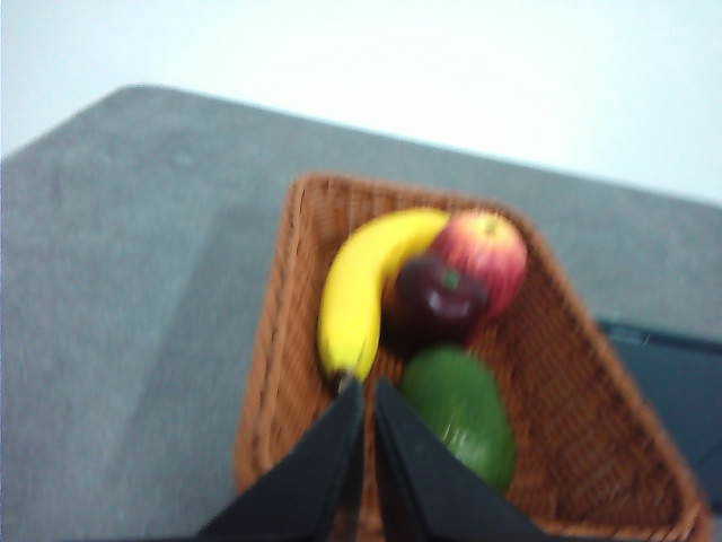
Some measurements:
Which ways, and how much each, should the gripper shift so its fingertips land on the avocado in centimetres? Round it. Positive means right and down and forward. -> 4, 7, 9
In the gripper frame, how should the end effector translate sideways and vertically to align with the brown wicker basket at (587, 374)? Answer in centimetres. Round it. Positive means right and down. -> 12, 8
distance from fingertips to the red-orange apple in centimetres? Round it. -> 23
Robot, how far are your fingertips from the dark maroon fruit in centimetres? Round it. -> 17
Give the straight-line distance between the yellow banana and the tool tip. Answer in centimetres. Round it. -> 18
